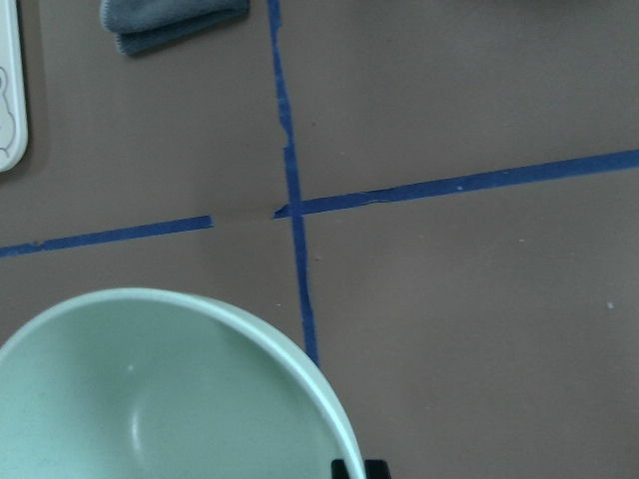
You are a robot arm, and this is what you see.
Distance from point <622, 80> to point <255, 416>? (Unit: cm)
roughly 26.3 cm

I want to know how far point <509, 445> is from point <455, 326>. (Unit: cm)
Somewhere around 7.7 cm.

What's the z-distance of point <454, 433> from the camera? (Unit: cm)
About 29.4 cm from the camera.

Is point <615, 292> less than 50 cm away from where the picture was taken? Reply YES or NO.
YES.

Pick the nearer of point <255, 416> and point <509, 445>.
Pretty sure it's point <255, 416>.

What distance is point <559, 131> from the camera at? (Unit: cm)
Its depth is about 27.0 cm.

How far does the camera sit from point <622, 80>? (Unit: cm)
25.8 cm or so.

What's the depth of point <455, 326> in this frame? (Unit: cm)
Maybe 29.3 cm.

